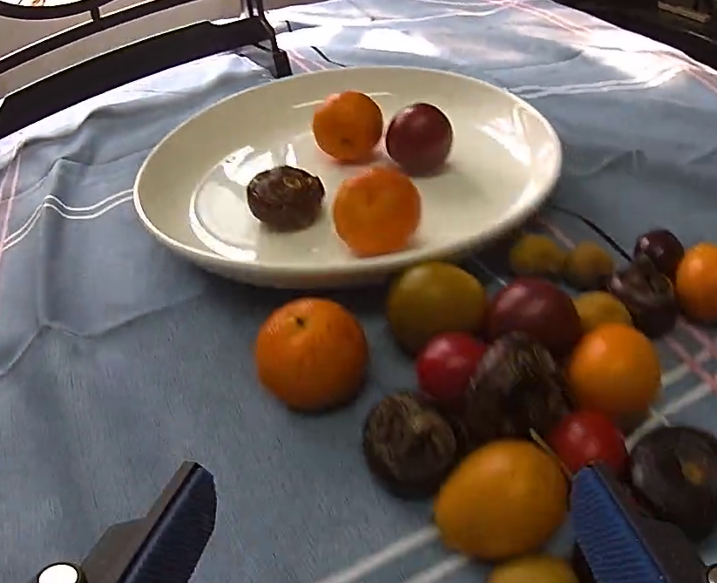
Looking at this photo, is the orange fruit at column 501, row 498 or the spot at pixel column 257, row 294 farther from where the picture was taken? the spot at pixel column 257, row 294
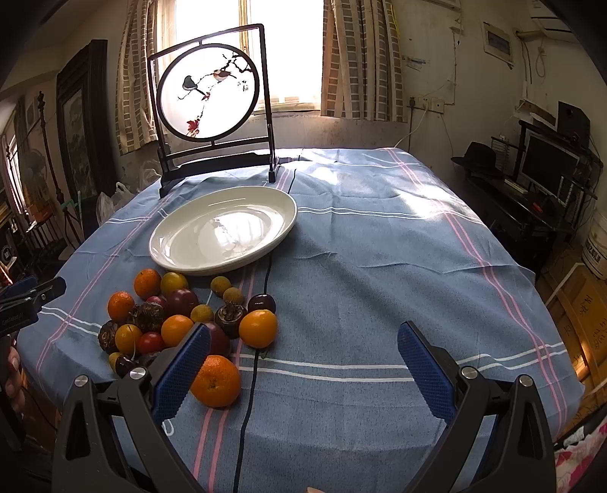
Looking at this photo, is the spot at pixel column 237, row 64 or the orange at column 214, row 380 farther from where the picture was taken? the spot at pixel column 237, row 64
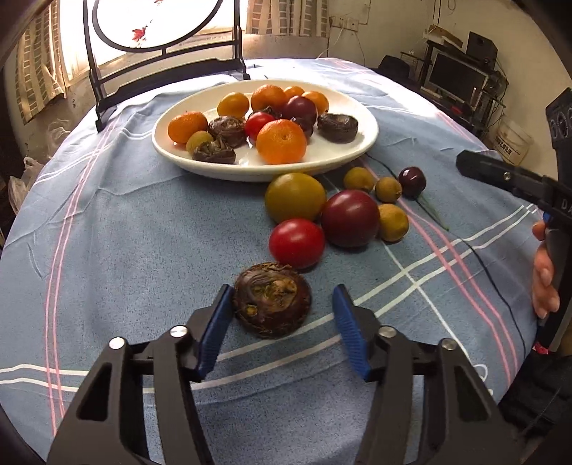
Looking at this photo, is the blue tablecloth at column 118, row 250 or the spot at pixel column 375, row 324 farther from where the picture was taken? the blue tablecloth at column 118, row 250
